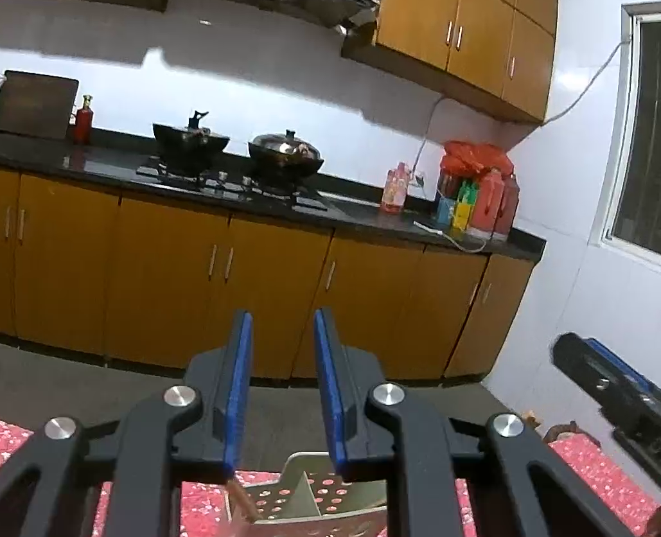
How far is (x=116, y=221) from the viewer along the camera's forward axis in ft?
3.76

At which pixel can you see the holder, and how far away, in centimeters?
(298,525), 22.9 centimeters

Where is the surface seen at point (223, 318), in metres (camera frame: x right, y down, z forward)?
(-0.385, 0.189, 1.403)

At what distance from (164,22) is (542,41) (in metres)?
1.96

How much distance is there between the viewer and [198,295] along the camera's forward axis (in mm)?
1338

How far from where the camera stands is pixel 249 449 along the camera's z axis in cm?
121.4

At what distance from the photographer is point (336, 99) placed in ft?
5.92

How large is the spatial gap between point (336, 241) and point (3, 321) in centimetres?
133.2

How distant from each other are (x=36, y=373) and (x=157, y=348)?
1.615 feet

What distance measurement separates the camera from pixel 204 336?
1407 mm

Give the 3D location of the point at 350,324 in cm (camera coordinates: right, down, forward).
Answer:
(8.2, 22.5, 159.2)

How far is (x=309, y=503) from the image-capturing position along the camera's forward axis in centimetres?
28.5

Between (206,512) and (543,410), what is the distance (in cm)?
184.8

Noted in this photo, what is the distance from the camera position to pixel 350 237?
57.10 inches

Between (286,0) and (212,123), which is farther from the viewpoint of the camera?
(212,123)

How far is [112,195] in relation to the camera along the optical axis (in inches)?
43.79

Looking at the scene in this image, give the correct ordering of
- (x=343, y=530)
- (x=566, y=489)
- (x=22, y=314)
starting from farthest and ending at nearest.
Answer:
1. (x=22, y=314)
2. (x=343, y=530)
3. (x=566, y=489)

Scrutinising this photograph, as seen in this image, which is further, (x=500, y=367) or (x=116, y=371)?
(x=500, y=367)
